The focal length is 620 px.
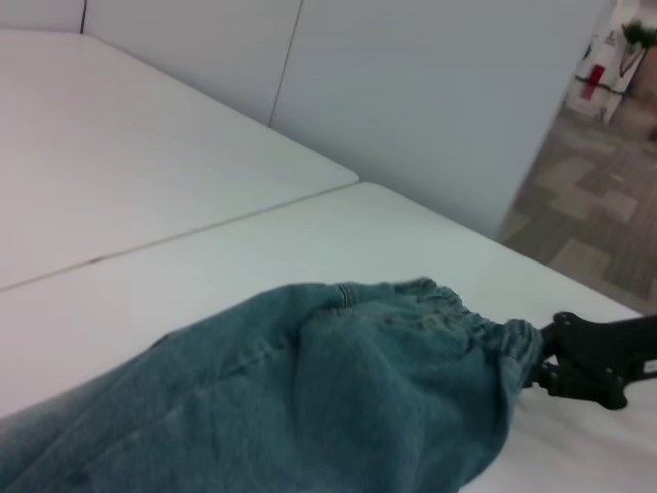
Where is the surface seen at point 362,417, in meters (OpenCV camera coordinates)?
(0.024, 0.099, 0.368)

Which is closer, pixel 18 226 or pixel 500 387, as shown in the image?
pixel 500 387

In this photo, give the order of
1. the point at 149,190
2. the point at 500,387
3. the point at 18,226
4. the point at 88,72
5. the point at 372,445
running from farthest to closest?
1. the point at 88,72
2. the point at 149,190
3. the point at 18,226
4. the point at 500,387
5. the point at 372,445

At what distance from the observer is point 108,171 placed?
661 millimetres

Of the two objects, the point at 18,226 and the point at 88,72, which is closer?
the point at 18,226

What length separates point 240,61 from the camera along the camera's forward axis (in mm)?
1003

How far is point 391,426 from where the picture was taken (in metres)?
0.363

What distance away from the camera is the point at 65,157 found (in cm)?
65.9

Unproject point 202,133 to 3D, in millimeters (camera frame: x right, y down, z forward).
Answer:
(-164, -161, 864)

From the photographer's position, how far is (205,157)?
0.782 m

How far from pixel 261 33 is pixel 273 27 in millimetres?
25

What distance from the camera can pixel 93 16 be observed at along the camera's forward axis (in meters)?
1.123

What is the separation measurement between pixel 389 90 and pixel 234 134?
230 millimetres

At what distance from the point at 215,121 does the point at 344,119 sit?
0.631ft

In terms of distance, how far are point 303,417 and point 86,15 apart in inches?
39.68

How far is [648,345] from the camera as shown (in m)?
0.469

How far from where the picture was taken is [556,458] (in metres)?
0.454

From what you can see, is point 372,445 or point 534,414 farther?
point 534,414

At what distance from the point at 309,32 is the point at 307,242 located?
0.422 metres

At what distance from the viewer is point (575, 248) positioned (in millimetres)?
2687

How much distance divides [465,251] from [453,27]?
0.300 m

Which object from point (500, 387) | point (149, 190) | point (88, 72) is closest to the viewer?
point (500, 387)

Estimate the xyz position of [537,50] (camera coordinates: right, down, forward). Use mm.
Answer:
(268, -247, 785)
